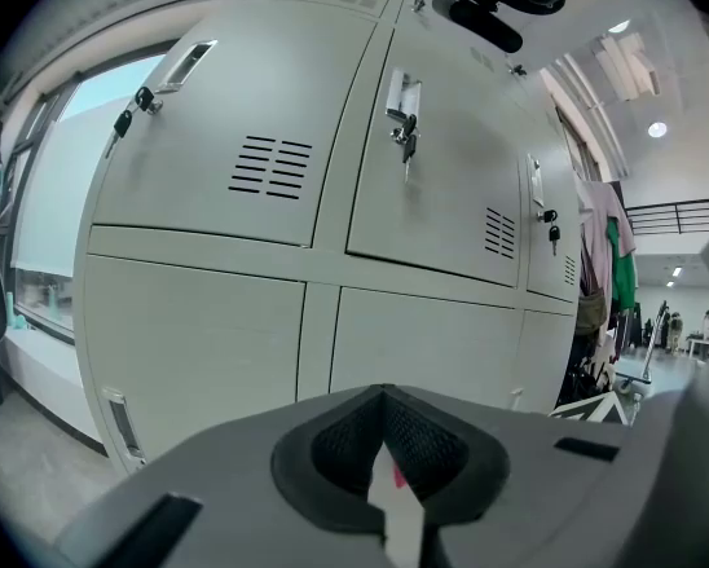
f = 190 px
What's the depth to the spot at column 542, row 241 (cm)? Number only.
25.6
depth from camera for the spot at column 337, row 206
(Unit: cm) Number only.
17.6
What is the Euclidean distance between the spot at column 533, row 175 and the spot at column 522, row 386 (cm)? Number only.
39.8
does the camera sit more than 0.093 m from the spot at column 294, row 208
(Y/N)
Y
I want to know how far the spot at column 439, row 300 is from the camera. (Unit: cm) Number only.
20.1
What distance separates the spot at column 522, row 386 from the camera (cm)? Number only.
24.9
